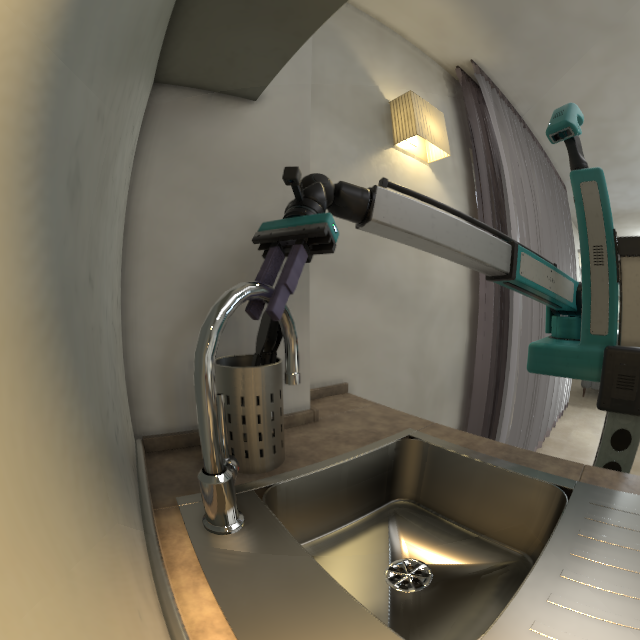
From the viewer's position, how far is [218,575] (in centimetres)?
21.5

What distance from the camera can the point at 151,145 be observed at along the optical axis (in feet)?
1.465

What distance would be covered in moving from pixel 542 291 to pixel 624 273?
248 millimetres

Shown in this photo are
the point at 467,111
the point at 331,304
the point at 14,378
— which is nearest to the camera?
the point at 14,378

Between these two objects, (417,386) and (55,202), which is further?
(417,386)

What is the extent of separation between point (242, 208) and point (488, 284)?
47.37 inches

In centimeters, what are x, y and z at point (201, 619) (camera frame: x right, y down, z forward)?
(-10.5, 26.5, 15.6)

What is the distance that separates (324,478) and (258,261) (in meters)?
0.428

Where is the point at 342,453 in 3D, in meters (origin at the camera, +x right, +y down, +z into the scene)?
(0.041, 0.245, 0.515)

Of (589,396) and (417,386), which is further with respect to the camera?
(589,396)

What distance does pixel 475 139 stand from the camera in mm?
1267

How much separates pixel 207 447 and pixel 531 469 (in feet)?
1.625

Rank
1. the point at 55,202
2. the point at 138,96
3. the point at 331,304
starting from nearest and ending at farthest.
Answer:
the point at 55,202
the point at 138,96
the point at 331,304

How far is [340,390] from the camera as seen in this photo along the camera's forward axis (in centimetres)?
89.1

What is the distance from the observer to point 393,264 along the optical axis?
1018mm

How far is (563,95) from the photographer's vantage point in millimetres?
1155

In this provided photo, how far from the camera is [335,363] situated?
894 millimetres

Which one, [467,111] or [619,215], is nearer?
[467,111]

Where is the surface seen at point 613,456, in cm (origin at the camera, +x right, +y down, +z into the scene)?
(77.4, 36.0, 46.1)

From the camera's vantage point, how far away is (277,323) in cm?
48.2

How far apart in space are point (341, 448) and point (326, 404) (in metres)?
0.262

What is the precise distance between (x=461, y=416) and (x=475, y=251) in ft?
3.577

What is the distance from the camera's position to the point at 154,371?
48.5 centimetres
